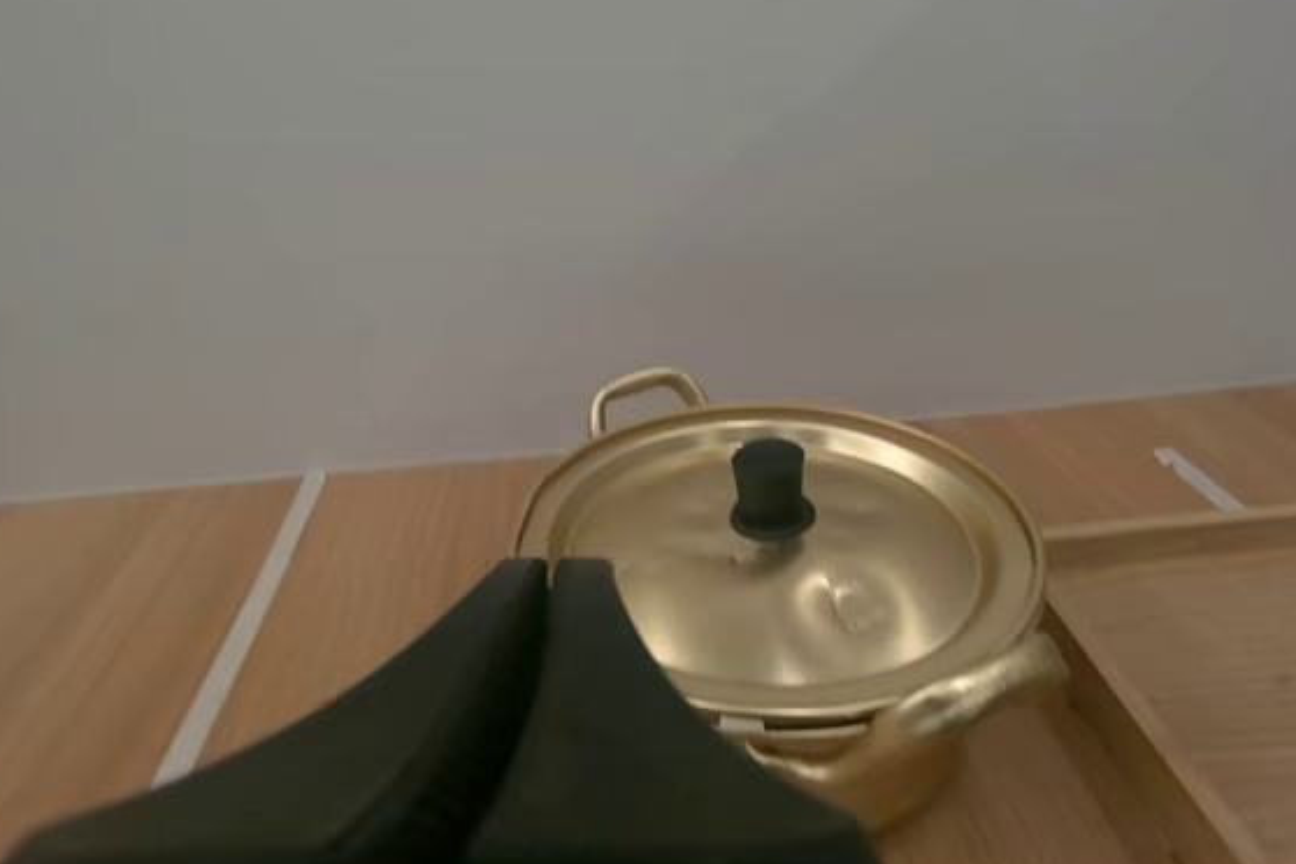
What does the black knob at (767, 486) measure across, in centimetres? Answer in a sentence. The estimated width of the black knob at (767, 486) is 2.0 centimetres.
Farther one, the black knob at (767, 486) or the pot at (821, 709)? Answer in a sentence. Of the two, the black knob at (767, 486) and the pot at (821, 709), the farther is the black knob.
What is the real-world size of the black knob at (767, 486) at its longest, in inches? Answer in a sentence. The object referred to as the black knob at (767, 486) is roughly 1.3 inches long.
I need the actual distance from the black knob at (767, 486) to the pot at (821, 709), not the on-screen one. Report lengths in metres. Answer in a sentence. distance from the black knob at (767, 486) to the pot at (821, 709) is roughly 0.077 metres
